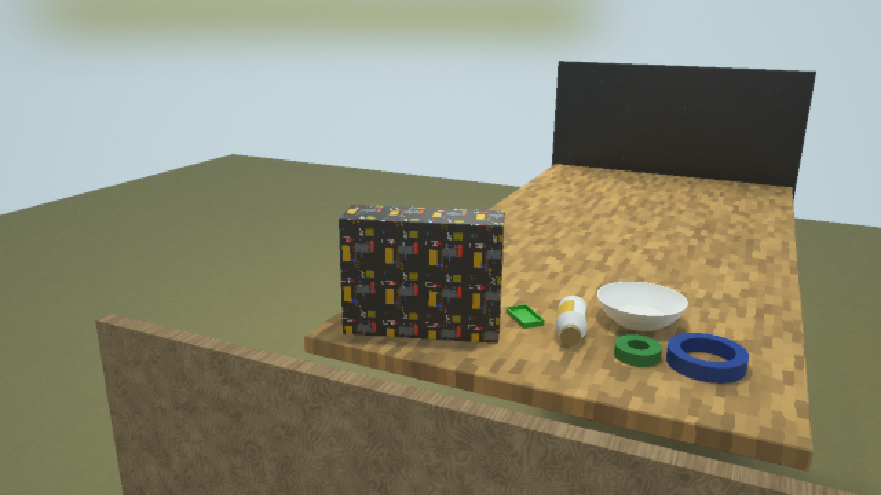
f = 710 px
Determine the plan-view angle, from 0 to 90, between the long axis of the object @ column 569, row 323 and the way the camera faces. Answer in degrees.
12°

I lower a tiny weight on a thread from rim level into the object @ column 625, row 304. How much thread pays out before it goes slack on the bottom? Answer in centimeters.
3 cm

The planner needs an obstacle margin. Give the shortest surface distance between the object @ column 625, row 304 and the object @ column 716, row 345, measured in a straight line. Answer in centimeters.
3 cm

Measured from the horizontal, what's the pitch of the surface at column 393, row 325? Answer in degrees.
90°

